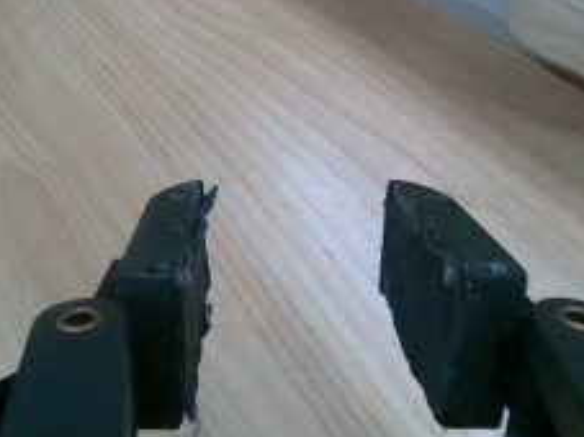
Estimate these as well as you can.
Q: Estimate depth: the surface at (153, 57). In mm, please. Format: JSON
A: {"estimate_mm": 257}
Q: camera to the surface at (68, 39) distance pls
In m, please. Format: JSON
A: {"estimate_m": 0.275}
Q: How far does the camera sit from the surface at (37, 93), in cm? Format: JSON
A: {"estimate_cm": 26.0}
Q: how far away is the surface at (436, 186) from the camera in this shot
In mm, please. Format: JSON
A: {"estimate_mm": 199}
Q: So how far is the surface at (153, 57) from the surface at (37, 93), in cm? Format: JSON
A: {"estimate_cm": 6.0}
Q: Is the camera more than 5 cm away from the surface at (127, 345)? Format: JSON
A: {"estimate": true}
